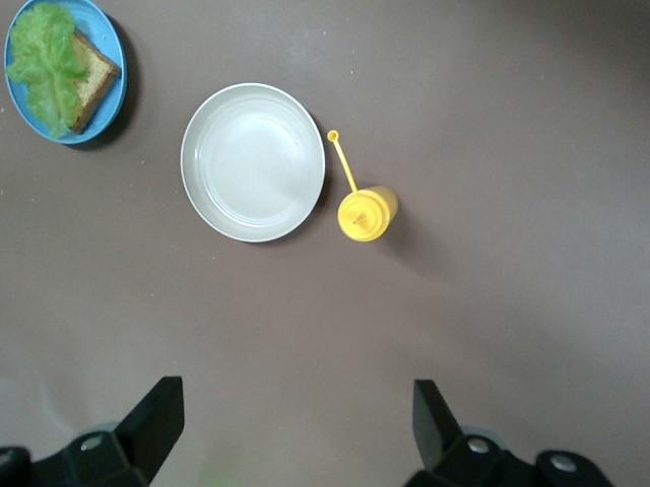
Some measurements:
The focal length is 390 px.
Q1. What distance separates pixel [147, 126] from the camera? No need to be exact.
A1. 55 cm

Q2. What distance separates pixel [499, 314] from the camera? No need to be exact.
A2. 48 cm

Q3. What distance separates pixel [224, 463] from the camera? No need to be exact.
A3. 62 cm

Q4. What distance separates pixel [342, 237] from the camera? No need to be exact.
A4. 51 cm

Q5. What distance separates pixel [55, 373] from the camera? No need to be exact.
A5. 67 cm

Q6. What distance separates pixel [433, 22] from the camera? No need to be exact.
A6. 45 cm

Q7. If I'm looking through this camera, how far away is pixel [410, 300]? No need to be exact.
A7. 50 cm

